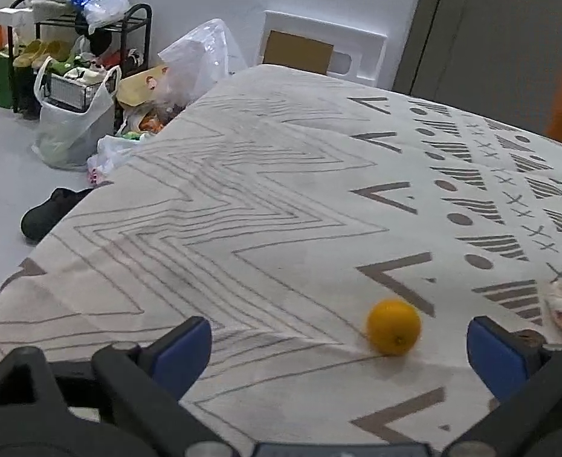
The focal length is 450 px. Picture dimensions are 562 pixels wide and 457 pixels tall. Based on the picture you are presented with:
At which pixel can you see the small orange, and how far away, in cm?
[394,327], 18.8 cm

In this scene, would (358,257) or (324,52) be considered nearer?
(358,257)

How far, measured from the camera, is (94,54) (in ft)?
5.250

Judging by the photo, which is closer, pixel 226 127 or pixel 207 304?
pixel 207 304

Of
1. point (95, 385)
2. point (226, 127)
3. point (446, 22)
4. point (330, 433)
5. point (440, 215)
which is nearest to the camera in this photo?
point (95, 385)

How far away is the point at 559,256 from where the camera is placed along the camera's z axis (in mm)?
262

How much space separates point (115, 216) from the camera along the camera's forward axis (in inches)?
9.38

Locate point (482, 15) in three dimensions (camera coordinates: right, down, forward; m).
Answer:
(0.712, -0.778, 1.380)

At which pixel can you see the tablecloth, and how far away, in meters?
[248, 211], 0.258 meters

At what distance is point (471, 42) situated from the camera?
144.7 cm

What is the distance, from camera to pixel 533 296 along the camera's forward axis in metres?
0.232

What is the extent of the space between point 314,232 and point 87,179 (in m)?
1.420

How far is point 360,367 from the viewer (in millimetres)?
187

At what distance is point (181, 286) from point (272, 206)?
0.082m

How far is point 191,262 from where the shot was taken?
22.0cm

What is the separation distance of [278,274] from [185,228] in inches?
2.28

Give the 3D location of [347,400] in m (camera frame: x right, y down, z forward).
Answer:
(0.026, 0.071, 0.173)

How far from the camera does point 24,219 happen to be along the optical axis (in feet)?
3.972

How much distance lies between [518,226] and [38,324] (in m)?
0.303
